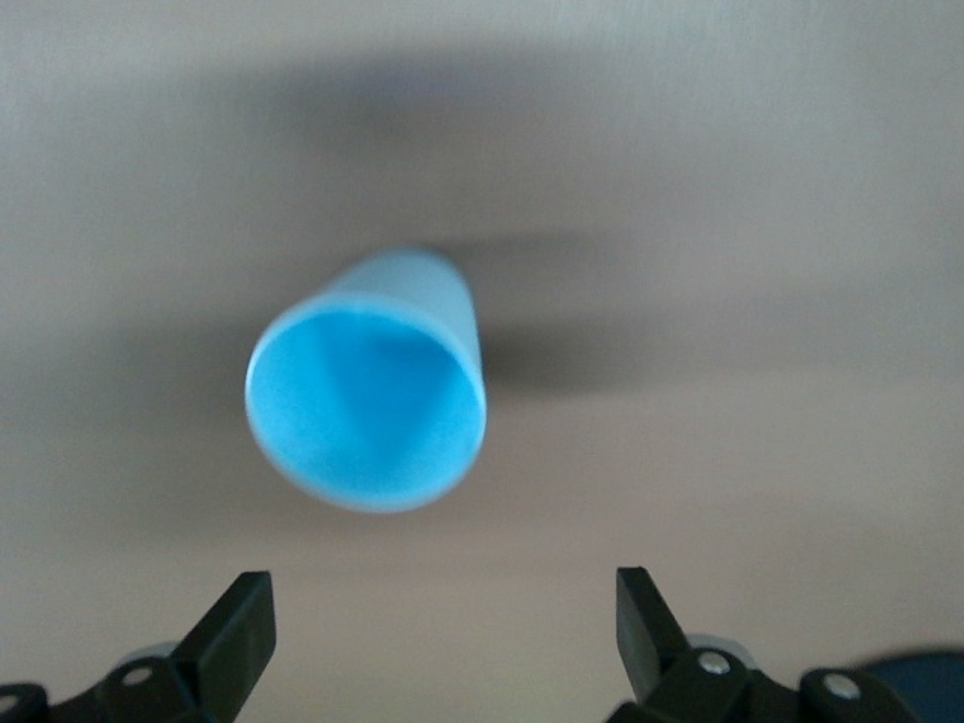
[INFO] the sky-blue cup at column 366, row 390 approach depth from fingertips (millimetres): 86
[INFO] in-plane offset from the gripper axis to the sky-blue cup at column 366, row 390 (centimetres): left: 3.8, then up: 3.9
